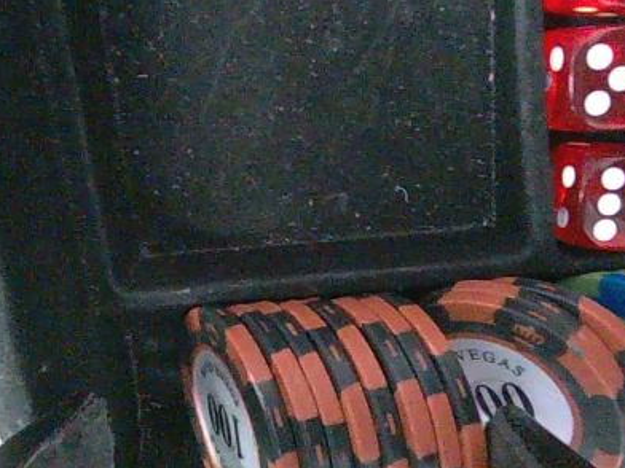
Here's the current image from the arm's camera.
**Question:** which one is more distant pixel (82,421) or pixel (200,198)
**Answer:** pixel (200,198)

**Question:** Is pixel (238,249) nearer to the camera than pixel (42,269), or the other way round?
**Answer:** pixel (42,269)

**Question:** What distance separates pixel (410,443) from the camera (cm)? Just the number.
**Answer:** 8.7

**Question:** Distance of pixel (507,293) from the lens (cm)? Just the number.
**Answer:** 9.9

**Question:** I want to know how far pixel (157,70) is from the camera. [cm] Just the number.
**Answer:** 10.6

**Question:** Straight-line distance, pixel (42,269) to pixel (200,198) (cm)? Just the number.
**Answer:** 3.3

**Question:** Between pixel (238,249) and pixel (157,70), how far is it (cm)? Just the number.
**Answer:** 3.5

